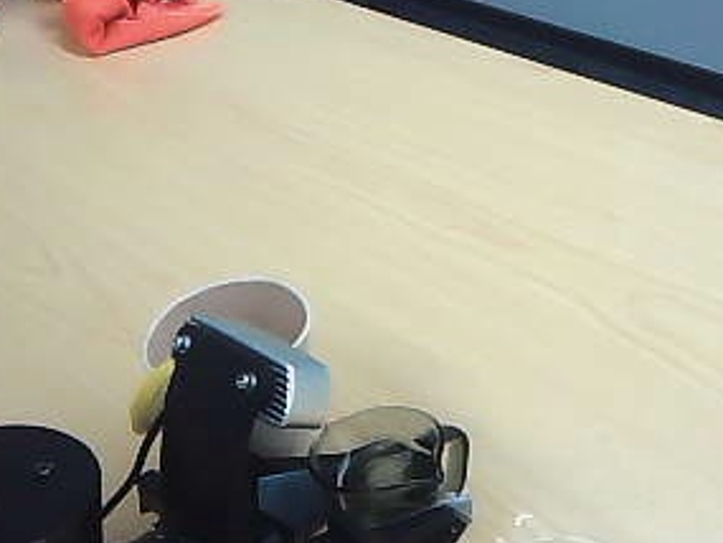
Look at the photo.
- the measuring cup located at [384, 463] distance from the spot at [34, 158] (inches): 19
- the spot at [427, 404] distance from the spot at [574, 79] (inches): 14
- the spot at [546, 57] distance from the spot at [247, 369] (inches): 84
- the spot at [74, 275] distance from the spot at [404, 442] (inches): 13
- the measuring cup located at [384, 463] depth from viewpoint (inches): 19
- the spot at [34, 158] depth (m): 0.87
